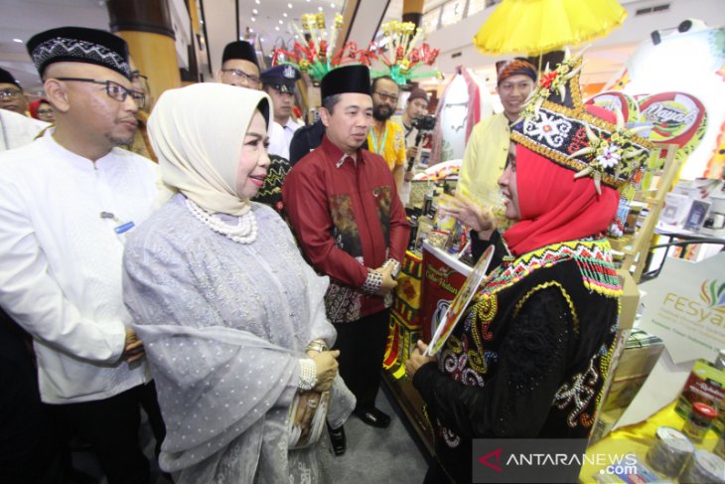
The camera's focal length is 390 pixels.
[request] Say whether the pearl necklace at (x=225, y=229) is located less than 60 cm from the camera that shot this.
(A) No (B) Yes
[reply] (A)
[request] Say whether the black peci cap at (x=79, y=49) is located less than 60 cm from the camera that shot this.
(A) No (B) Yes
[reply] (A)
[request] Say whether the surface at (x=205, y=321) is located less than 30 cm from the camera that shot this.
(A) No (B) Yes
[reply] (A)
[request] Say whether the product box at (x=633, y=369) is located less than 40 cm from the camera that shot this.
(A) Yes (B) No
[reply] (B)
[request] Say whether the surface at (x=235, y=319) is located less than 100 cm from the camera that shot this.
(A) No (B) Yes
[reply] (B)
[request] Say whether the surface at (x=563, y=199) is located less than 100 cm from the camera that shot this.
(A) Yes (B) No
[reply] (A)
